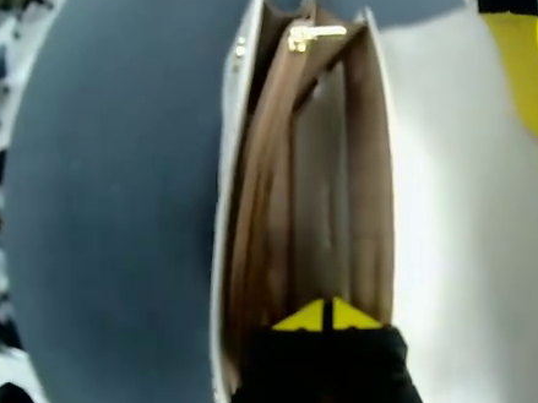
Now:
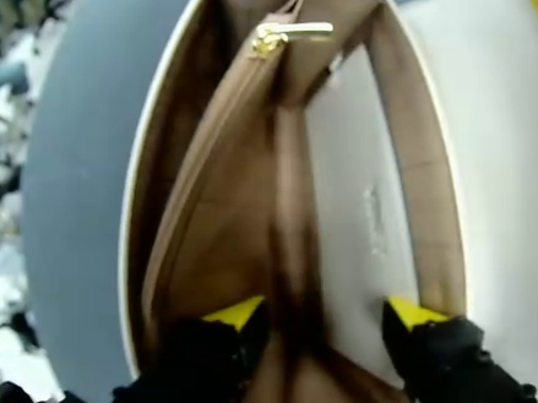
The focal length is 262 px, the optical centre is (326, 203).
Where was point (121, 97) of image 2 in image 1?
[116, 90]
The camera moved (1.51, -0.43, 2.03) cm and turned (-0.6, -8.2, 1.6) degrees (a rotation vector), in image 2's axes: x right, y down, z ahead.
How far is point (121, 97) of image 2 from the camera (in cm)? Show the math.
In image 1: (116, 90)
Lens distortion: too large to triangulate
Depth: about 16.3 cm
